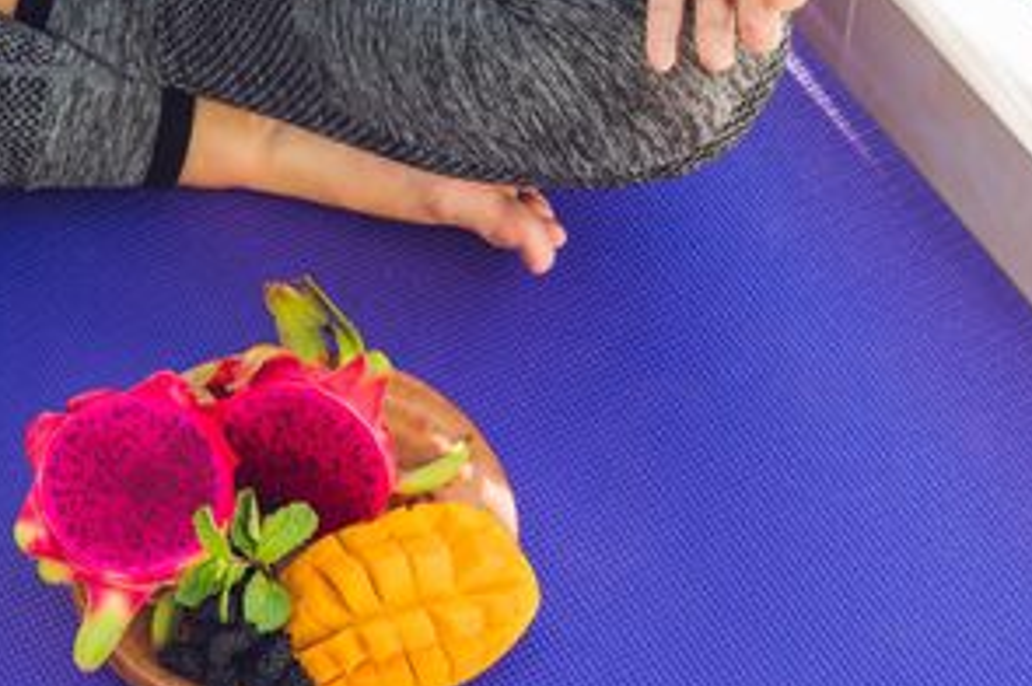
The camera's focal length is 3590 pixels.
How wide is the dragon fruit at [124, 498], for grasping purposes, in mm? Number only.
94
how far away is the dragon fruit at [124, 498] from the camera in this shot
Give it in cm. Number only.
167.4
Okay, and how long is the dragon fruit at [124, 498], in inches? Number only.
5.7
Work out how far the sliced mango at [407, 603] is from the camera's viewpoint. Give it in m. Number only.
1.680
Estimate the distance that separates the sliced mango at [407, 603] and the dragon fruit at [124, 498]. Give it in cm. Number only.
14.2
